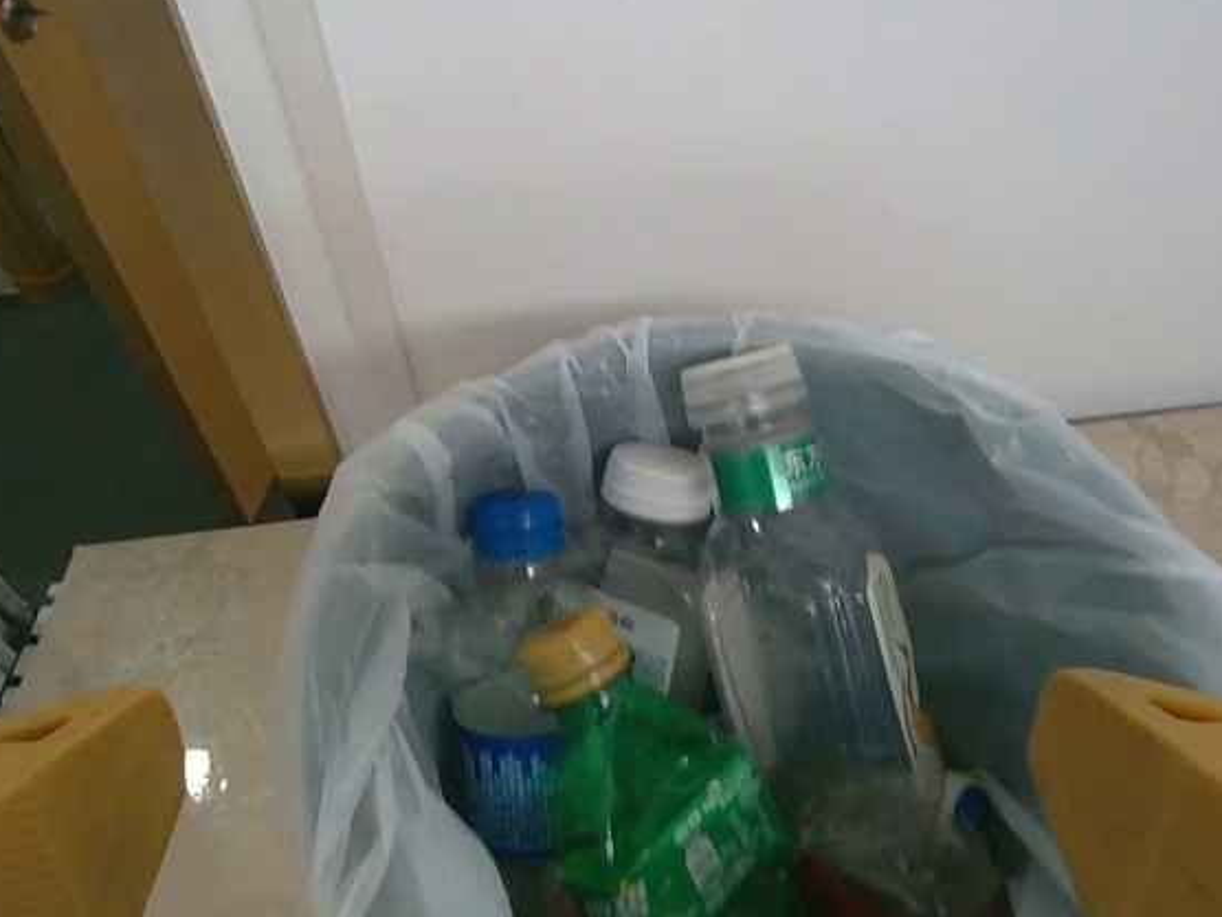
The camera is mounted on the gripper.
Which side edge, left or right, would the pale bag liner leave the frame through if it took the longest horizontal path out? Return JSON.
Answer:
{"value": "right"}
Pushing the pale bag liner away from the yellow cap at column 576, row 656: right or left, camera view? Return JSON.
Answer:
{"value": "left"}
